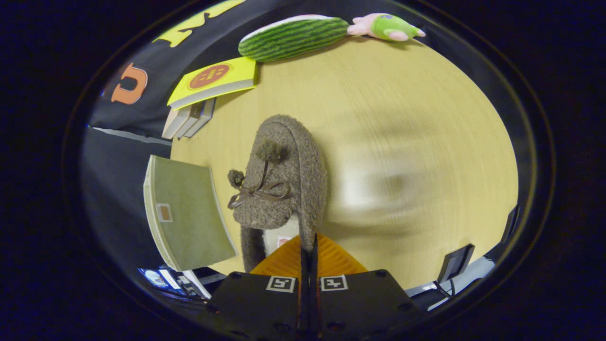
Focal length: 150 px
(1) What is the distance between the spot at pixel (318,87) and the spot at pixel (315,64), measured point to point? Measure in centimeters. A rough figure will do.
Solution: 10
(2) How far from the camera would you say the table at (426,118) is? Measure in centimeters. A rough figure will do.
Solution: 16
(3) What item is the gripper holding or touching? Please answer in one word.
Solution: Shoe
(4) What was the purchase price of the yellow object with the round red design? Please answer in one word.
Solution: Unknown
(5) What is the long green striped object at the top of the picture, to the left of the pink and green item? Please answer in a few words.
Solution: A watermelon-patterned plush or cushion
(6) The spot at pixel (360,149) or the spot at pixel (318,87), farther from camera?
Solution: spot at pixel (318,87)
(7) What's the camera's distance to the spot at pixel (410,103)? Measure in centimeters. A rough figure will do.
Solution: 18
